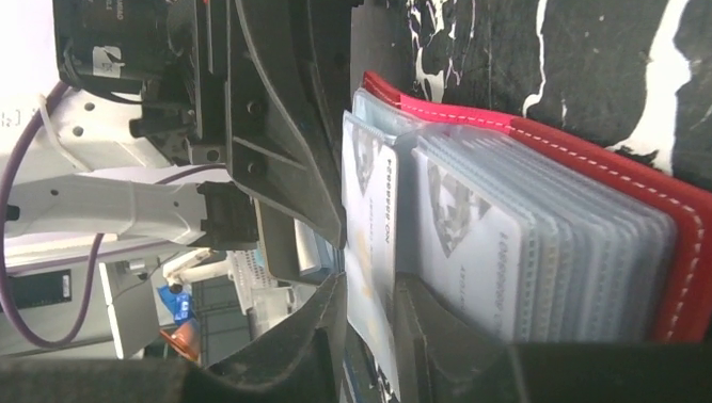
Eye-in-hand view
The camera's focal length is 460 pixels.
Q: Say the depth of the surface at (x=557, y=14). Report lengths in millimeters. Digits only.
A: 103
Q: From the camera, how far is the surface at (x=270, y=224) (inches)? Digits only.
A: 11.8
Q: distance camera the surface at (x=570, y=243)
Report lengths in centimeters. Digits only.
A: 7.3
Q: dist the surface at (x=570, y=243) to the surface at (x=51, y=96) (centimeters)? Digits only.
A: 36.2
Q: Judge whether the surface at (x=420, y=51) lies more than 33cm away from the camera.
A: no
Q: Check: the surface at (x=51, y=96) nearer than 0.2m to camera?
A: no
